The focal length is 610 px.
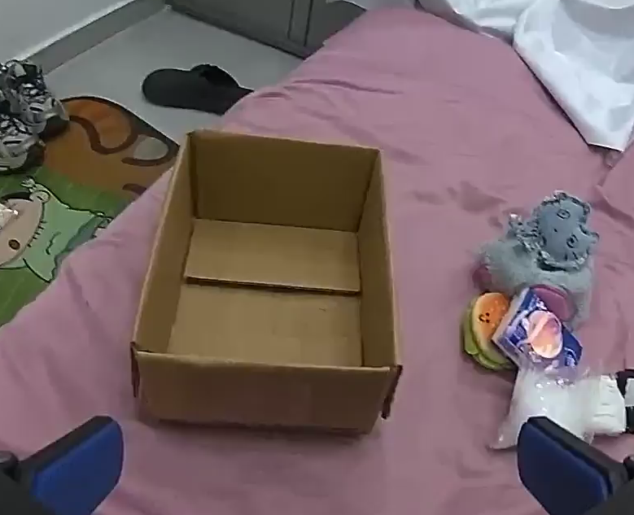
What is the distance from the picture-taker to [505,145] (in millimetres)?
615

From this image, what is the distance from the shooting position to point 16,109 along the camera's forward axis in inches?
43.70

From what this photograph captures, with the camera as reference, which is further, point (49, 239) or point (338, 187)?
point (49, 239)

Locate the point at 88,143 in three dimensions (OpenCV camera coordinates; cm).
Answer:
(-47.8, -24.0, 119.2)

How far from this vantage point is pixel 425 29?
0.763 m

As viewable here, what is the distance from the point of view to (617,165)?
60.6 cm

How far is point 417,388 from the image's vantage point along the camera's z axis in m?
0.419

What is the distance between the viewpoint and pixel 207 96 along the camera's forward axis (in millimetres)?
1288

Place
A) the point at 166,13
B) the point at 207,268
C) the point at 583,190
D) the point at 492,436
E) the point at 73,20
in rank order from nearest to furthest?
1. the point at 492,436
2. the point at 207,268
3. the point at 583,190
4. the point at 73,20
5. the point at 166,13

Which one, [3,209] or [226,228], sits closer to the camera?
[226,228]

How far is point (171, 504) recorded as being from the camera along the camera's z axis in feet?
1.119

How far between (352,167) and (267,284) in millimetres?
108

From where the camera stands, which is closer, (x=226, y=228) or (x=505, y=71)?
(x=226, y=228)

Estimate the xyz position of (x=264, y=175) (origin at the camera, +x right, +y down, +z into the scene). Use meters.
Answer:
(-0.040, -0.063, 0.459)

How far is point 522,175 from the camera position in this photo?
0.585 meters

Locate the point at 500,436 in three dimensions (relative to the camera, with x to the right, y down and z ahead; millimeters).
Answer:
(124, 120, 383)

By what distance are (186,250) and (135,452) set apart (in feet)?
0.539

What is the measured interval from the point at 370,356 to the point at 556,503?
0.933 ft

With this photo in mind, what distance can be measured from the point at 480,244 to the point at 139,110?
1.005 m

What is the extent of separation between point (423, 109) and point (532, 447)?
55.7cm

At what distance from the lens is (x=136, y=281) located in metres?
0.436

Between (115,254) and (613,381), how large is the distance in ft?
1.258

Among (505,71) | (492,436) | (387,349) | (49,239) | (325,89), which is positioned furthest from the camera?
(49,239)
